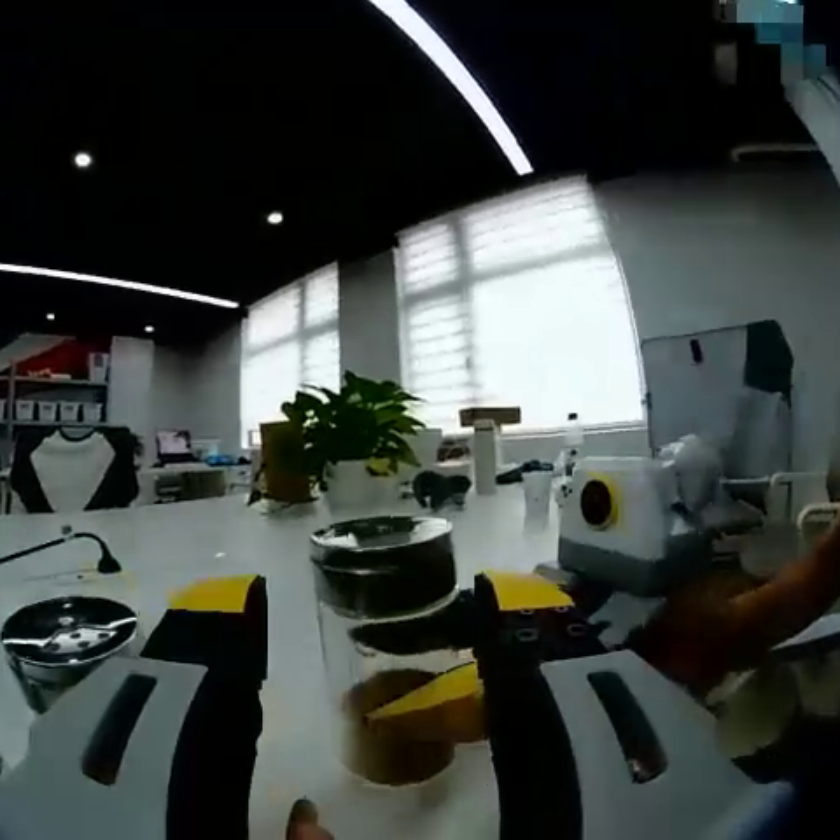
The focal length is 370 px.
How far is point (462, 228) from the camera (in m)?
2.55
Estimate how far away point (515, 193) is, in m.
2.26
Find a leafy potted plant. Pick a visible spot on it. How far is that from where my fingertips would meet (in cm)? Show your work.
Where the fingertips would meet: pixel (367, 556), depth ≈ 12.4 cm
Leafy potted plant: pixel (356, 427), depth ≈ 95.6 cm
Ahead = object depth - fingertip depth = 95.6 - 12.4 = 83.2 cm
Right of the fingertips ≈ -4.5 cm
Down from the fingertips ≈ -1.8 cm
Total distance = √(ahead² + right² + down²) = √(83.2² + (-4.5)² + (-1.8)²) = 83.3 cm
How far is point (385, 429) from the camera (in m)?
0.96
